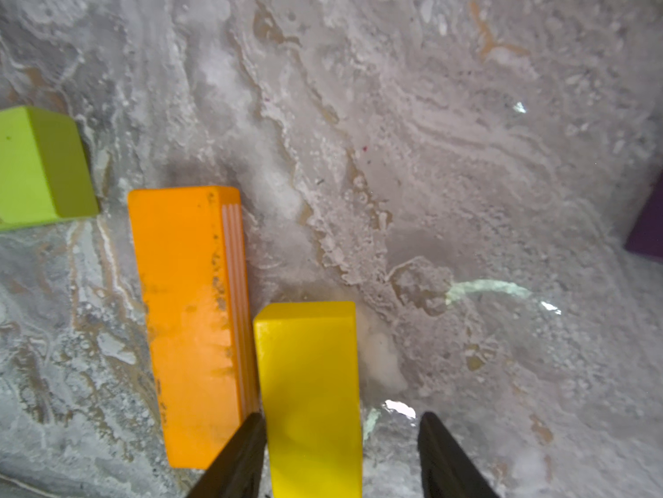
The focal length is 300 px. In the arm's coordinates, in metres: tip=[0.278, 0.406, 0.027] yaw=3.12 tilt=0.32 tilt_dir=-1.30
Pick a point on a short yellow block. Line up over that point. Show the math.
Short yellow block: at (308, 391)
Spot straight below the gripper: (340, 431)
Offset right in the picture: about -0.009 m
Offset up in the picture: about 0.014 m
Picture right, in the arm's axes = (cos(yaw), sin(yaw)) = (cos(3.12), sin(3.12)) = (-1.000, 0.022)
Picture up, in the arm's axes = (-sin(yaw), cos(yaw)) = (-0.022, -1.000)
Move = offset right * picture right + offset up * picture up = -0.009 * (-1.000, 0.022) + 0.014 * (-0.022, -1.000) = (0.009, -0.014) m
Goal = tip + move = (0.278, 0.406) + (0.009, -0.014) = (0.287, 0.392) m
Length of the move = sqrt(0.009^2 + (-0.014)^2) = 0.017 m
Lined up before moving (within 0.02 m)? 0.017 < 0.02, so yes
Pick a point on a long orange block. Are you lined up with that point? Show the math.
Long orange block: at (188, 322)
Spot straight below the gripper: (340, 431)
Offset right in the picture: about -0.047 m
Offset up in the picture: about 0.034 m
Picture right, in the arm's axes = (cos(yaw), sin(yaw)) = (cos(3.12), sin(3.12)) = (-1.000, 0.022)
Picture up, in the arm's axes = (-sin(yaw), cos(yaw)) = (-0.022, -1.000)
Move = offset right * picture right + offset up * picture up = -0.047 * (-1.000, 0.022) + 0.034 * (-0.022, -1.000) = (0.046, -0.035) m
Goal = tip + move = (0.278, 0.406) + (0.046, -0.035) = (0.324, 0.371) m
Length of the move = sqrt(0.046^2 + (-0.035)^2) = 0.058 m
Lined up (within 0.02 m)? 0.058 >= 0.02, so no
